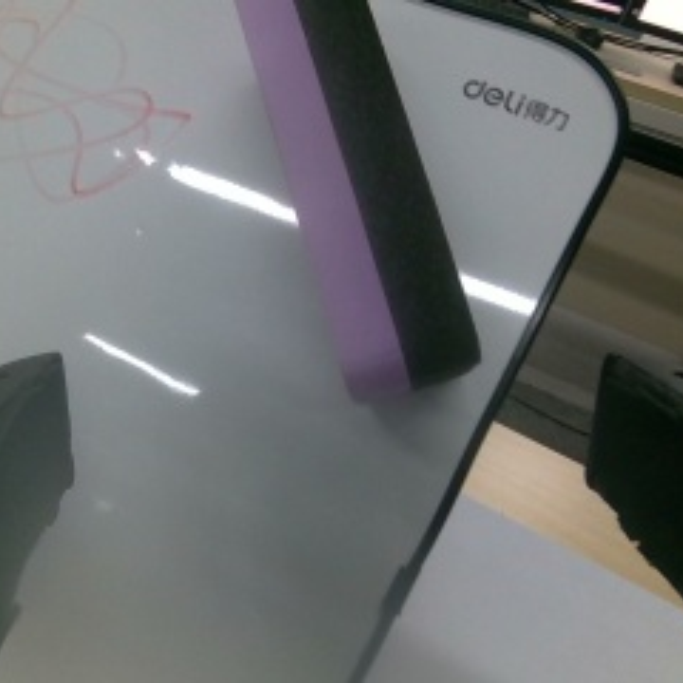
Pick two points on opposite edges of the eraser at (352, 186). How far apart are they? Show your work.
Actual span ≈ 2.8 cm
Opposite edges: (293, 204), (422, 167)
Apparent span = √((422 - 293)² + (204 - 167)²) = 134 px
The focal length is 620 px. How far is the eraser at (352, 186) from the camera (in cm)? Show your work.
Depth = focal length · actual span / apparent span = 620 · 2.8 / 134 = 13.0 cm
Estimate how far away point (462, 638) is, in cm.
29.7
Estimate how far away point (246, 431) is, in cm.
17.7
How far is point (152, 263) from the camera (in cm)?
19.1
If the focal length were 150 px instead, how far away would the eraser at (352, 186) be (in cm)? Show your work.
Depth = focal length · actual span / apparent span = 150 · 2.8 / 134 = 3.1 cm
